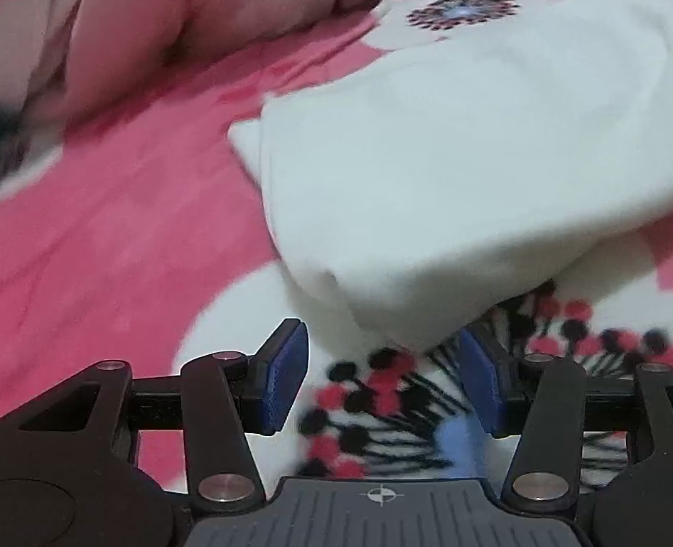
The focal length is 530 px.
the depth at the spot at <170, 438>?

15.1cm

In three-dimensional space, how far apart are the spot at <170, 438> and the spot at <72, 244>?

17.6cm

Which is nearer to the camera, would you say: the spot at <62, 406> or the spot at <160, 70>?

The spot at <62, 406>

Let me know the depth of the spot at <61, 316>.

21.9cm

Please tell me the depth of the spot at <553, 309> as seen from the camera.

16.5cm

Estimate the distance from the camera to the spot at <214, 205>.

27.4cm

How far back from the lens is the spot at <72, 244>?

27.9cm

